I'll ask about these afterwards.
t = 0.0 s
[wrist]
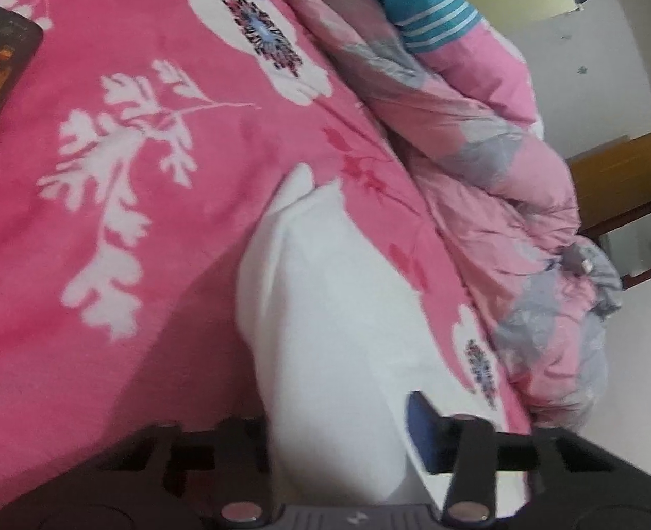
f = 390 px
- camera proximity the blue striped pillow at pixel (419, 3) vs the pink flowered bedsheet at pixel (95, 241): pink flowered bedsheet
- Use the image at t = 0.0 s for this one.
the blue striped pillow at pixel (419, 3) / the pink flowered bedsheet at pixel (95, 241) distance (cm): 61.6
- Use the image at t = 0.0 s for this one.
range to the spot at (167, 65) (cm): 19.3
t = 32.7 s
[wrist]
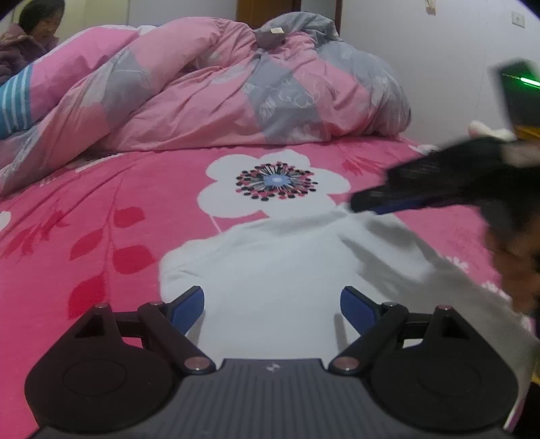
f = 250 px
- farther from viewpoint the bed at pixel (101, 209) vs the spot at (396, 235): bed at pixel (101, 209)
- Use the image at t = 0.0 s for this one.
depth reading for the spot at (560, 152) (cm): 221.5
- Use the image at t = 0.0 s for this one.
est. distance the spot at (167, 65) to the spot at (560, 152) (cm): 272.4
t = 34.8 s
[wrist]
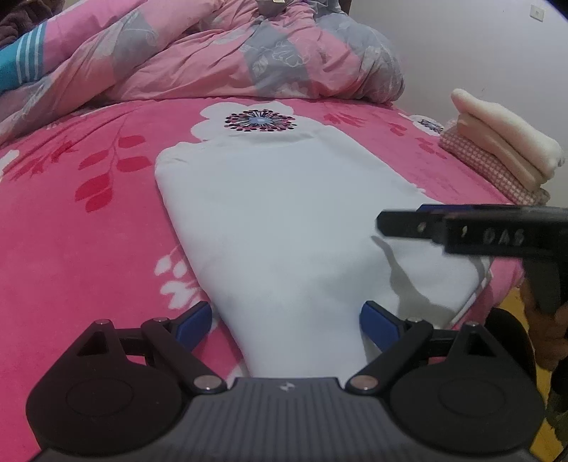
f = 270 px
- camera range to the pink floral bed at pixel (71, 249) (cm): 17.1
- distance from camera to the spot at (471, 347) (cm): 7.4
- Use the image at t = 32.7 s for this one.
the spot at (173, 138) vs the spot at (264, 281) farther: spot at (173, 138)
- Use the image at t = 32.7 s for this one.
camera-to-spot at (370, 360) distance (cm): 6.0
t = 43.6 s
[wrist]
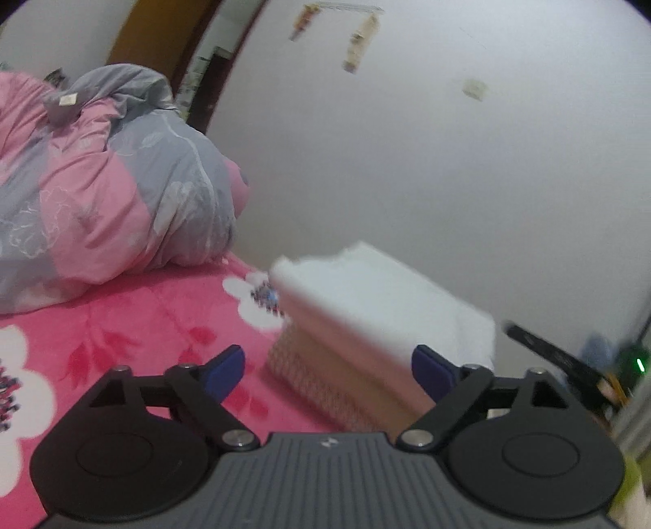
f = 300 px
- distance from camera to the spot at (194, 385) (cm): 8.2
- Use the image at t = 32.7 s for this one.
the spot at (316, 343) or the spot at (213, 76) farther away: spot at (213, 76)
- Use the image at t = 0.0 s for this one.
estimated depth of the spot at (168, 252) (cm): 13.9
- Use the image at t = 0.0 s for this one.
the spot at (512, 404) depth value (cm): 69.9
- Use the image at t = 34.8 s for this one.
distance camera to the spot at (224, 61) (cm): 49.0
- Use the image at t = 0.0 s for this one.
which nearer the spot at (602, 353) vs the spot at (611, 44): spot at (602, 353)
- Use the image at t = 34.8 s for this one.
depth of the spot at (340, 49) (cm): 56.9
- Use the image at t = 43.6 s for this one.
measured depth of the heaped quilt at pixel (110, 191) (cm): 34.2
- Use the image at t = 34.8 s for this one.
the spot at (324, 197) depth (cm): 23.0
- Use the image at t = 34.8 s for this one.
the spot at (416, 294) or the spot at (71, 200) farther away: spot at (71, 200)
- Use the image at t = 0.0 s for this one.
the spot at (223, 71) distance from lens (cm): 25.6
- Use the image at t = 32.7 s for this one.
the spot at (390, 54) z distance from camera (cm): 114.6
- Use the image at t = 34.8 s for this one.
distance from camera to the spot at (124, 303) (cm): 14.9
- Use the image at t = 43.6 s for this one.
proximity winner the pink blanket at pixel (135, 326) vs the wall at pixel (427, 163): pink blanket
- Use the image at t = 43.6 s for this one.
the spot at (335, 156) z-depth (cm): 116.9
